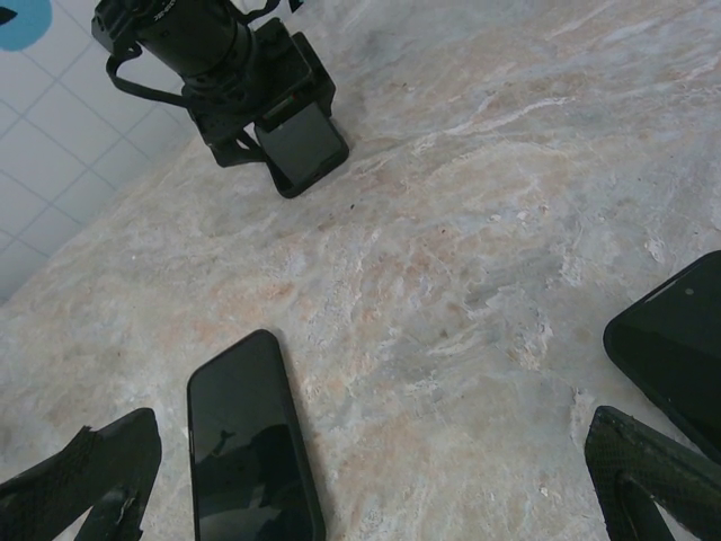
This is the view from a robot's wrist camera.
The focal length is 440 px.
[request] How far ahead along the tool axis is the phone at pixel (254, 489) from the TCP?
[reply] 0.095 meters.
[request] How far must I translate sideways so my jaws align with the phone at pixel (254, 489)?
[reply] 0.065 meters to the left.
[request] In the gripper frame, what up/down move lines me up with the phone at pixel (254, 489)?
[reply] 0.143 meters down.
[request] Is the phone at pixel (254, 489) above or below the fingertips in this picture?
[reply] Below.
